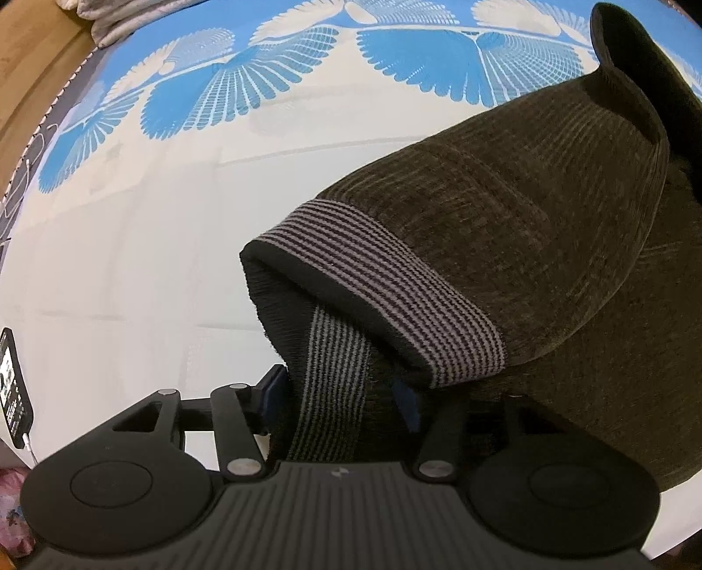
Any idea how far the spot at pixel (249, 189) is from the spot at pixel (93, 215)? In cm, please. My estimate is 21.6 cm.
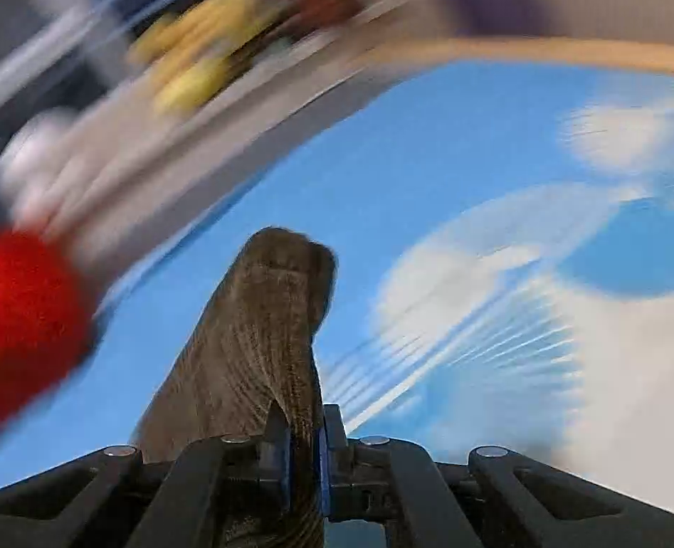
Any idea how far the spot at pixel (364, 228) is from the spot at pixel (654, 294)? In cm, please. My estimate is 37.5 cm.
